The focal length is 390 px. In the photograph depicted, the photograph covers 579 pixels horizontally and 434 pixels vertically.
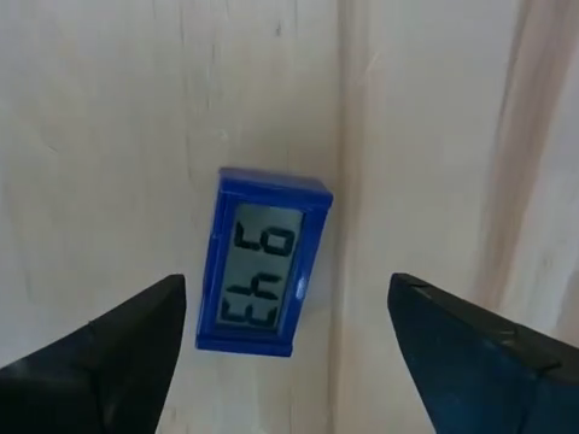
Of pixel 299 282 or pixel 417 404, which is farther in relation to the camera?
pixel 417 404

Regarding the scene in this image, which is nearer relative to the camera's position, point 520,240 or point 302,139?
point 302,139

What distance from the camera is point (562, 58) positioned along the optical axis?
0.133 meters

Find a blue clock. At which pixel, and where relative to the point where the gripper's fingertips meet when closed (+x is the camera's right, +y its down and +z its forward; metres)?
(263, 262), offset (-0.008, -0.006, 0.010)

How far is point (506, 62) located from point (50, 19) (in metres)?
0.138

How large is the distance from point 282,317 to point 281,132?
60mm

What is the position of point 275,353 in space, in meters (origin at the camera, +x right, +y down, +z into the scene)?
(-0.005, 0.046, 0.130)

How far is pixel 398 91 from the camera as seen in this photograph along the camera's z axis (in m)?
0.128

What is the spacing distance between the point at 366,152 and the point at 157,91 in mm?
70

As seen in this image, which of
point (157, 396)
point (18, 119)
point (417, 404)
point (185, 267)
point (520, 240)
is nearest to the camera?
point (157, 396)

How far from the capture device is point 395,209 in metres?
0.143

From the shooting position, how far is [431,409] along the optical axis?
90 millimetres

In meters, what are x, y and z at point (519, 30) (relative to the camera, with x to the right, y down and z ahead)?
(0.071, -0.058, 0.128)

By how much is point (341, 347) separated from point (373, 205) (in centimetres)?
6.3

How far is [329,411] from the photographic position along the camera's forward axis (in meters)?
0.176

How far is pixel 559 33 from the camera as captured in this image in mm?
130

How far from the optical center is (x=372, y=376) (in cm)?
17.2

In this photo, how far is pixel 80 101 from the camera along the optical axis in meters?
0.111
